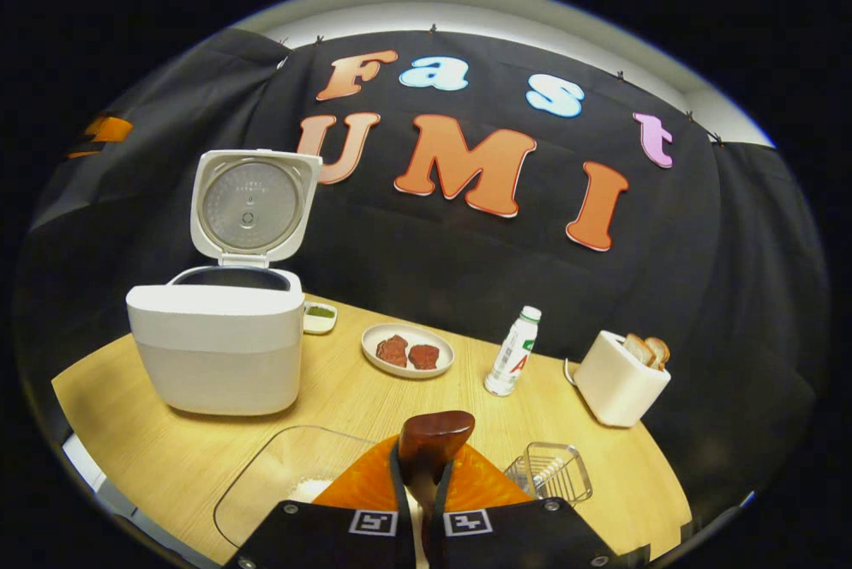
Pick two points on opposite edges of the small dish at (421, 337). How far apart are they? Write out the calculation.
True size ≈ 20.1 cm
Edge pixels: (361, 344), (454, 358)
Size in pixels = sqrt((454 - 361)^2 + (358 - 344)^2) = 94 px
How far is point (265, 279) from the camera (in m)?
0.408
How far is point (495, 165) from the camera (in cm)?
60.7
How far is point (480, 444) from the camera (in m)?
0.356
